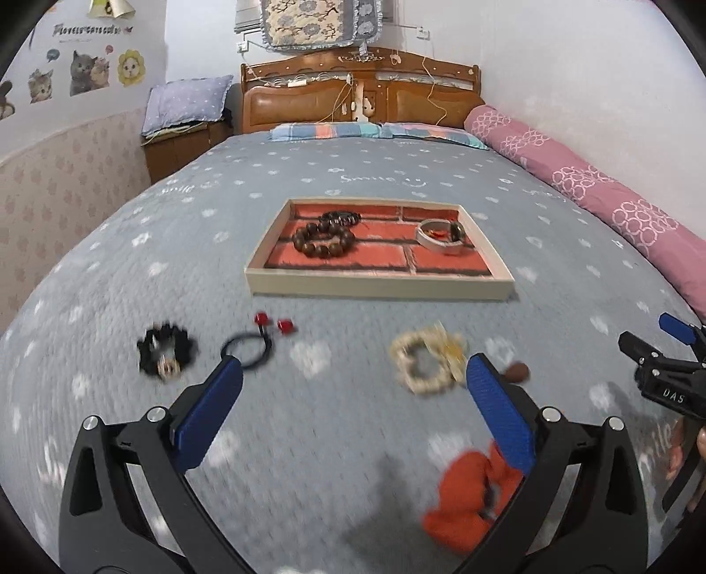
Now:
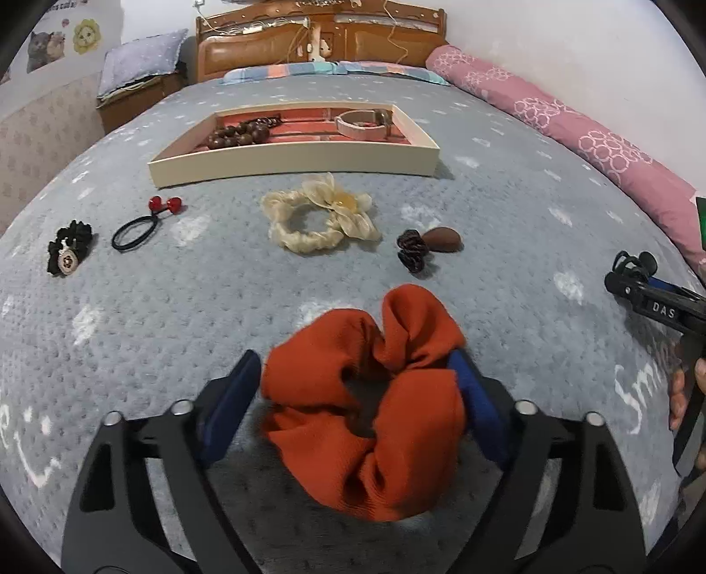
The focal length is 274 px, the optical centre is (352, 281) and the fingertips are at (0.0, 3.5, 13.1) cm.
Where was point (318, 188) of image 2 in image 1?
[435, 343]
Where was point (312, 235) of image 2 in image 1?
[432, 382]
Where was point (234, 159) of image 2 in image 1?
[339, 284]
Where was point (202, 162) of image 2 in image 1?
[306, 282]
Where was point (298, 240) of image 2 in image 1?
[423, 388]
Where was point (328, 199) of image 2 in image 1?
[441, 351]
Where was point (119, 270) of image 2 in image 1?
[243, 394]
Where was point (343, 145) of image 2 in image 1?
[438, 281]
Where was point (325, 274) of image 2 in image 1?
[442, 414]
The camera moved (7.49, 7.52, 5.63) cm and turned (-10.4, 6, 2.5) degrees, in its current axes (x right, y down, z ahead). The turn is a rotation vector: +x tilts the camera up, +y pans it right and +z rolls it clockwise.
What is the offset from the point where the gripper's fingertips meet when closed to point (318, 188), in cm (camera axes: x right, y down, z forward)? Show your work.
In image 1: (435, 343)
Lens distortion: too large to triangulate
Depth ≈ 18.6 cm
Right of the camera ≈ -2.4 cm
Down from the camera ≈ -6.6 cm
Offset = (right, down, depth) - fingertips = (-2.4, -6.6, 18.6) - (0.0, 3.5, 13.1) = (-2.4, -10.1, 5.5) cm
Would closing now pinch that exact spot? no
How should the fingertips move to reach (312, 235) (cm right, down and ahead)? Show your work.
In image 1: (432, 382)
Lens distortion: too large to triangulate
Depth ≈ 18.1 cm
Right of the camera = (x - centre x) · depth / focal length = (312 - 352) · 18.1 / 274 = -2.6 cm
Down from the camera = (y - centre y) · depth / focal length = (235 - 281) · 18.1 / 274 = -3.0 cm
Offset = (right, down, depth) - fingertips = (-2.6, -3.0, 18.1) - (0.0, 3.5, 13.1) = (-2.6, -6.5, 5.0) cm
Would closing now pinch that exact spot? no
